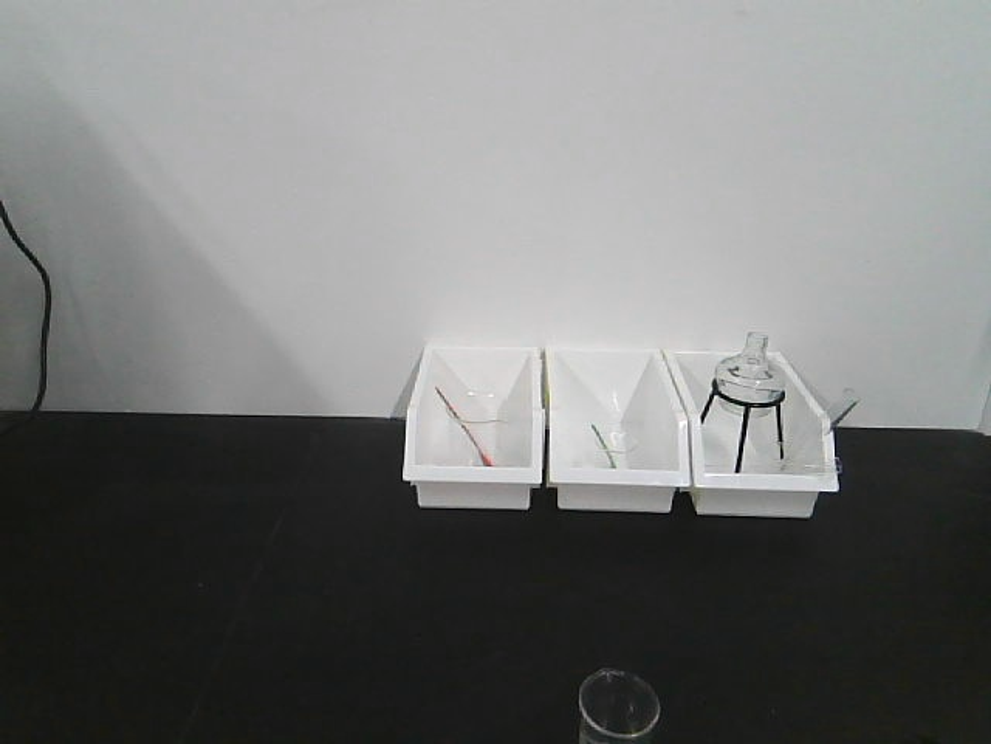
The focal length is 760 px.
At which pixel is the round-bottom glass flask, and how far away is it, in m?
(745, 382), 0.920 m
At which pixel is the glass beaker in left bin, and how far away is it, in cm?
(476, 414), 104.3 cm
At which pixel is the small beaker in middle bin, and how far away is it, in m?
(609, 454), 0.967 m
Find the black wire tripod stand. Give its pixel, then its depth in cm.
(778, 402), 94.5 cm
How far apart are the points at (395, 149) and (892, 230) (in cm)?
62.3
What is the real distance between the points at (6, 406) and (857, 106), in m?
1.187
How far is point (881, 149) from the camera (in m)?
0.908
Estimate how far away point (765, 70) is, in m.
0.880
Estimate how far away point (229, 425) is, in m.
1.069
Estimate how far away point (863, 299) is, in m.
0.990
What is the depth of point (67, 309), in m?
1.021
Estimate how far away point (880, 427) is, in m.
1.052
